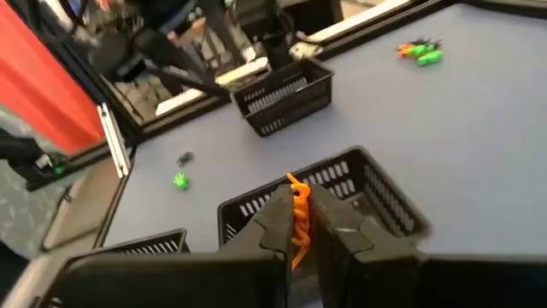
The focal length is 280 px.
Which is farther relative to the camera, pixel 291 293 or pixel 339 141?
pixel 339 141

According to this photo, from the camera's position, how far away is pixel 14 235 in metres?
1.717

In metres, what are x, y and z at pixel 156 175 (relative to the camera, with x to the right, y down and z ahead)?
(-0.199, 0.037, 0.479)

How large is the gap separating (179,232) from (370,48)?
484 mm

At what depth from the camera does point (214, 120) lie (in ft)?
1.835

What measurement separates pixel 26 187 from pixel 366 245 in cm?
79.1

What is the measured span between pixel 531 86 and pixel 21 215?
2.525 meters

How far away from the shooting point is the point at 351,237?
66 mm

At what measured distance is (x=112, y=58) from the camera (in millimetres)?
260

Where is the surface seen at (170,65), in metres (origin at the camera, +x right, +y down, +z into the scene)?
(-0.105, -0.091, 0.286)

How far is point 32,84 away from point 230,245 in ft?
9.883

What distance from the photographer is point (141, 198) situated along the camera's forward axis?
0.444 m

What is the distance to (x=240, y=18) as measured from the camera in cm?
50.8

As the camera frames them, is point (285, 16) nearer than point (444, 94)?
No

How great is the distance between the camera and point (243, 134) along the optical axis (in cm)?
47.4

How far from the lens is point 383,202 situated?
244 millimetres

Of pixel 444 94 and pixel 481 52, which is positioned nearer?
pixel 444 94
